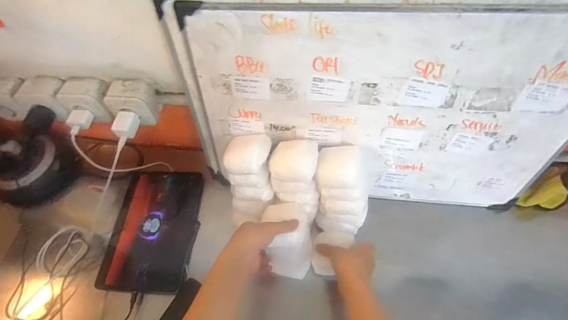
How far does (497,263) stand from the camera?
0.632 metres

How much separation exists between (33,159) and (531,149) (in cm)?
97.5

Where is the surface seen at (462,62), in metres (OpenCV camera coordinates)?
(0.235, -0.129, 0.418)

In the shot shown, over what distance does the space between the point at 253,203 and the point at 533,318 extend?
54.0cm

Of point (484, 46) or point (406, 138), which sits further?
point (406, 138)

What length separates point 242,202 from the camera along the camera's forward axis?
1.962ft

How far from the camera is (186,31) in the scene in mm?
435

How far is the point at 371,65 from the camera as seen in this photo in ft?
1.429

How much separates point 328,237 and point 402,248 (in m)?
0.207

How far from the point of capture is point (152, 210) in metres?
0.666

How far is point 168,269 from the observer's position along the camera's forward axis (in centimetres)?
61.2

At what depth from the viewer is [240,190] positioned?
581 millimetres

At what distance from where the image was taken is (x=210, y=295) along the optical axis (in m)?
0.368

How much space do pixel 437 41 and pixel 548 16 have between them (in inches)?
4.59

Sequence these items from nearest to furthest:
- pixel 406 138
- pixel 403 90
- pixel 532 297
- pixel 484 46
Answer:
pixel 484 46 < pixel 403 90 < pixel 406 138 < pixel 532 297

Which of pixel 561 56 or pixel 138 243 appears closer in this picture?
pixel 561 56

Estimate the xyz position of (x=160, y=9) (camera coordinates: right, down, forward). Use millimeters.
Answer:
(-171, -209, 423)

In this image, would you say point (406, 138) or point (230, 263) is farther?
point (406, 138)

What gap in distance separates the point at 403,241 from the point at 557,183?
0.966ft

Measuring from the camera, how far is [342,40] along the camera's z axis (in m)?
0.412

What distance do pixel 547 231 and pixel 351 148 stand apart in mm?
459

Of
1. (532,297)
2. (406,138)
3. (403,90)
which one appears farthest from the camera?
(532,297)

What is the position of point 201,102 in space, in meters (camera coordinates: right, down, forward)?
(-0.144, -0.099, 0.535)
